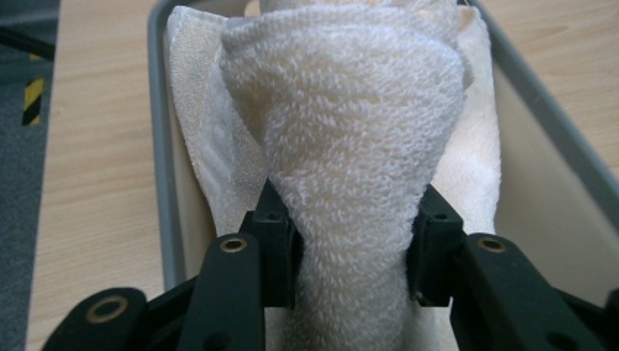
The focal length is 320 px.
Relative to the camera, the spot at pixel (60, 269) sits at a depth of 0.203 m.
The camera sees the white terry towel at (351, 125) at a depth of 0.078 m.
Of the spot at pixel (481, 182) and the spot at pixel (317, 239), the one with the larger depth is the spot at pixel (481, 182).
The spot at pixel (434, 202) appears at a camera distance of 0.083 m.
Relative to the camera, the spot at pixel (313, 338) sits at a depth of 0.080 m.
From the lens, the spot at pixel (326, 68) is about 0.077 m away.
